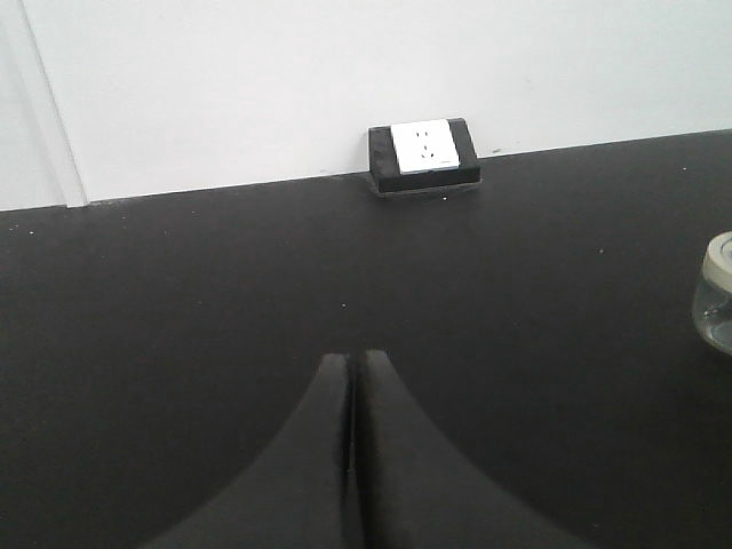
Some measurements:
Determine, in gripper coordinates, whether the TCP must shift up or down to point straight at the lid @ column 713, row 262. down
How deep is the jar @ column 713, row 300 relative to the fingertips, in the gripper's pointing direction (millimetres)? 289 millimetres
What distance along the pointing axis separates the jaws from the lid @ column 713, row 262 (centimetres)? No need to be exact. 29 centimetres
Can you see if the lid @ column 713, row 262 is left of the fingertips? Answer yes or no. no
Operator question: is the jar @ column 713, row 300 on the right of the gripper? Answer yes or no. yes
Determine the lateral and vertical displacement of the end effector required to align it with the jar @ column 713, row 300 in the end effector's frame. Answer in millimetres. 282 millimetres right, 127 millimetres down
